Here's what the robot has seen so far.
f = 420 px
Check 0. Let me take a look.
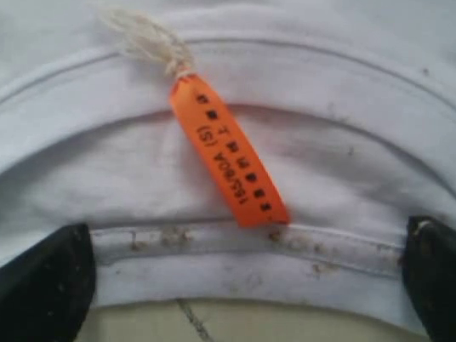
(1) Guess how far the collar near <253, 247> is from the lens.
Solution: Approximately 4.7in.
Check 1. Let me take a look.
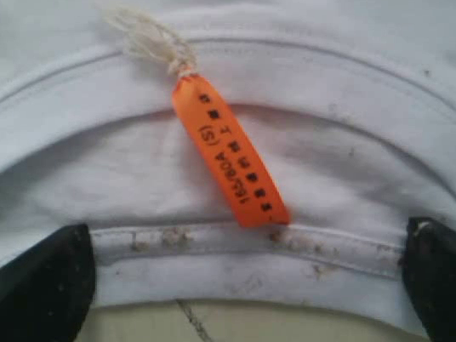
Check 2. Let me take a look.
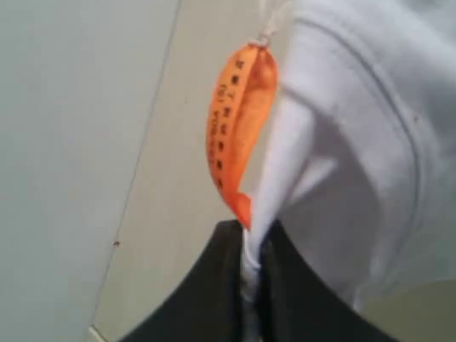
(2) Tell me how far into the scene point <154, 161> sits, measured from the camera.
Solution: The depth is 19.0in.
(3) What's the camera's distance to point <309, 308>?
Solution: 2.9in or so.
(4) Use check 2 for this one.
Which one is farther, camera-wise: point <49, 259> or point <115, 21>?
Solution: Point <49, 259>, it's more distant.
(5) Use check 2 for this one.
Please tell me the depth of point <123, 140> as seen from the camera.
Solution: 18.7in or so.
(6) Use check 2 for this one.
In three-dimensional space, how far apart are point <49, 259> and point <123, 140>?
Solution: ~5.8in
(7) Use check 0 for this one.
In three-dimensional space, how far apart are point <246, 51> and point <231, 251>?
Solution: Best guess: 2.2in.
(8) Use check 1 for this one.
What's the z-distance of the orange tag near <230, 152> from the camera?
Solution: Roughly 4.0in from the viewpoint.
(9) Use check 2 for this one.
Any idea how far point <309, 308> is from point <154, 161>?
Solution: I'd say 16.6in.
